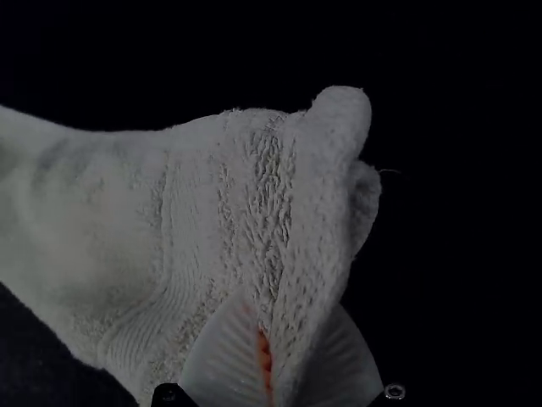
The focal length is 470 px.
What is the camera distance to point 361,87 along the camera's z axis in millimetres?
189
